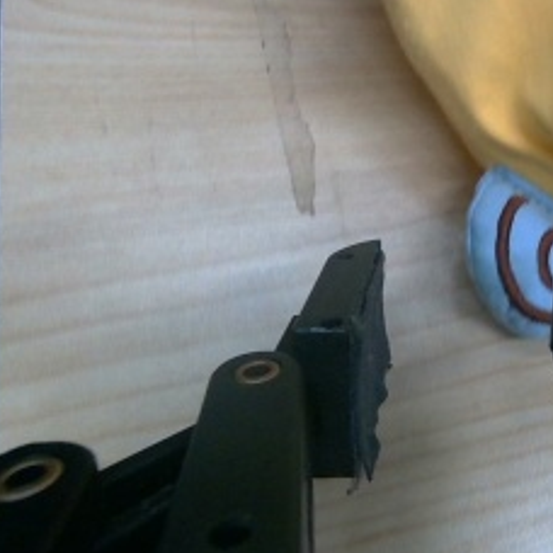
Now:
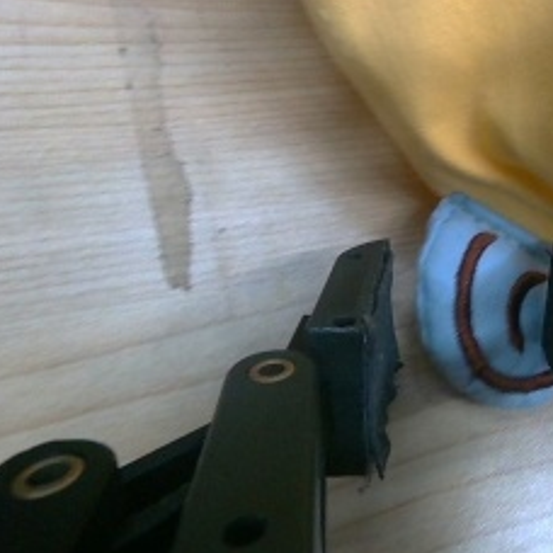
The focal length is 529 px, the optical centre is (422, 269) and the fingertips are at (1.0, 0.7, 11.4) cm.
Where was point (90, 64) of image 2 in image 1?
[241, 53]
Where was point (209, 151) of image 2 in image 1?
[327, 116]
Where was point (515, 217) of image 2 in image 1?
[544, 185]
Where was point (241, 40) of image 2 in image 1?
[348, 38]
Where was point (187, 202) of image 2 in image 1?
[312, 151]
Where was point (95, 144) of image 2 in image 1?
[245, 109]
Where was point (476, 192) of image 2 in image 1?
[514, 164]
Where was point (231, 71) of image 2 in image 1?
[342, 60]
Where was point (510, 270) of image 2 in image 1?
[540, 223]
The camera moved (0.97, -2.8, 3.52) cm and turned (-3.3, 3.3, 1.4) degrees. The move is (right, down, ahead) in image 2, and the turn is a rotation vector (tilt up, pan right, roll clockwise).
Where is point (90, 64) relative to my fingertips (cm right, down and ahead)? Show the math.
In image 1: (241, 53)
Lens distortion: small
Without the rotation = (241, 53) rotated by (3.3, -3.3, -1.4) degrees = (195, 16)
Disparity in x = 195 - 90 = 105 px
Pixels from centre = 195 - 422 = -227 px
Depth = (focal length * move right - pixels from centre * move ahead) / disparity = (529 * 0.97 - (-227) * 3.52) / 105 = (513.13 - (-799.04)) / 105 = 1312.17 / 105 = 12.5 cm
Right of the camera = (x - centre x) * depth / focal length = (90 - 422) * 12.5 / 529 = -7.8 cm
Down from the camera = (y - centre y) * depth / focal length = (64 - 269) * 12.5 / 529 = -4.8 cm
Offset = (right, down, depth) - fingertips = (-7.8, -4.8, 12.5) - (1.0, 0.7, 11.4) = (-8.8, -5.5, 1.1) cm
If I closed now, would that point be between the fingertips? no
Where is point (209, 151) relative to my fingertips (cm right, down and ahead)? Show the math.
In image 1: (327, 116)
Lens distortion: small
Without the rotation = (327, 116) rotated by (3.3, -3.3, -1.4) degrees = (289, 83)
Disparity in x = 289 - 209 = 80 px
Pixels from centre = 289 - 422 = -133 px
Depth = (focal length * move right - pixels from centre * move ahead) / disparity = (529 * 0.97 - (-133) * 3.52) / 80 = (513.13 - (-468.16)) / 80 = 981.29 / 80 = 12.3 cm
Right of the camera = (x - centre x) * depth / focal length = (209 - 422) * 12.3 / 529 = -5.0 cm
Down from the camera = (y - centre y) * depth / focal length = (151 - 269) * 12.3 / 529 = -2.7 cm
Offset = (right, down, depth) - fingertips = (-5.0, -2.7, 12.3) - (1.0, 0.7, 11.4) = (-6.0, -3.4, 0.9) cm
If I closed now, would that point be between the fingertips? no
